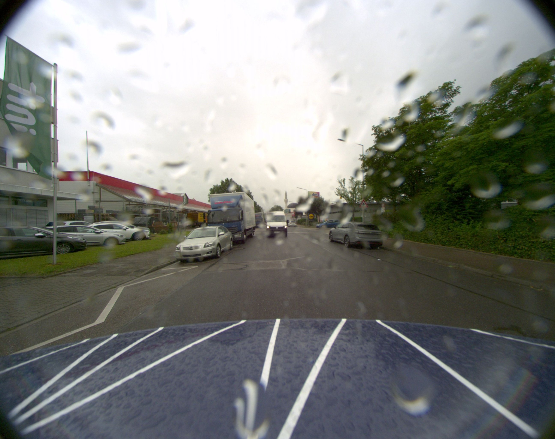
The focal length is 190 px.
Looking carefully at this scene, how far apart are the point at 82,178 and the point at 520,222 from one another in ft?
141

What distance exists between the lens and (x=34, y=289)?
5.18 meters

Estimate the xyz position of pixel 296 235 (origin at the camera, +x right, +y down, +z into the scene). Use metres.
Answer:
(1.84, 1.45, 19.99)

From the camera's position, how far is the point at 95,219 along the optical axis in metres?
22.1

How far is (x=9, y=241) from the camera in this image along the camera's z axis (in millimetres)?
8279

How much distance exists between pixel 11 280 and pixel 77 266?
1.55 meters

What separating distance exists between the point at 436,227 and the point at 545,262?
423 cm

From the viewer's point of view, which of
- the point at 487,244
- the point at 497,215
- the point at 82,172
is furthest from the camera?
the point at 82,172

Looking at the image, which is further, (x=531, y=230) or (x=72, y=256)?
(x=72, y=256)

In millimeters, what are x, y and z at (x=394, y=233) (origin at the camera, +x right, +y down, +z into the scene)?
(8311, 888, 14017)

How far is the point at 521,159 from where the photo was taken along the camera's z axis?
295 inches

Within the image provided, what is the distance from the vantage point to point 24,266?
23.8 feet

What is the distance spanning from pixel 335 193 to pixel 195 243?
3173 cm

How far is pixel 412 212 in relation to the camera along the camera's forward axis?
12.0 meters

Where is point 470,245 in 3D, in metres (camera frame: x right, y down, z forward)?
(8.34, 1.05, 8.49)

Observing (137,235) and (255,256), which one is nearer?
(255,256)

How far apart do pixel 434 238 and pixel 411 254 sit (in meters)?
2.49

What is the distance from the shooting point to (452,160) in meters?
10.1

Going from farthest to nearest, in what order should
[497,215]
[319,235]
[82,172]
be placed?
1. [82,172]
2. [319,235]
3. [497,215]

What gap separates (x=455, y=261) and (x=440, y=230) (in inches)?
118

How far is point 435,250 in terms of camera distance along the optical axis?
9943mm

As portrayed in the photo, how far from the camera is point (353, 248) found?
38.4 feet
